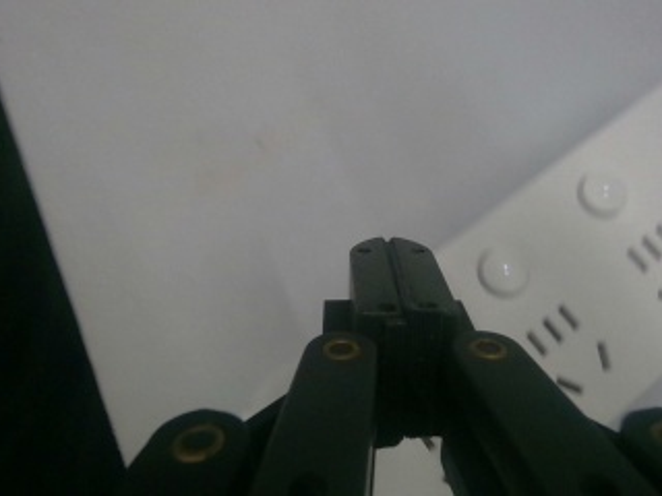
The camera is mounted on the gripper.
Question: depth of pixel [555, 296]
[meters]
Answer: 0.131 meters

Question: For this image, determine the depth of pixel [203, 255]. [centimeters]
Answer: 16.6 centimeters

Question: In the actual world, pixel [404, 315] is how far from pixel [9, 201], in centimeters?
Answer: 18.2 centimeters

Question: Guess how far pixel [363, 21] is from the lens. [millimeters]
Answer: 192 millimeters

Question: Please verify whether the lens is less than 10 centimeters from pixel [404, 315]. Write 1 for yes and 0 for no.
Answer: 1

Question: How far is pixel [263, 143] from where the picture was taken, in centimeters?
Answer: 17.8 centimeters

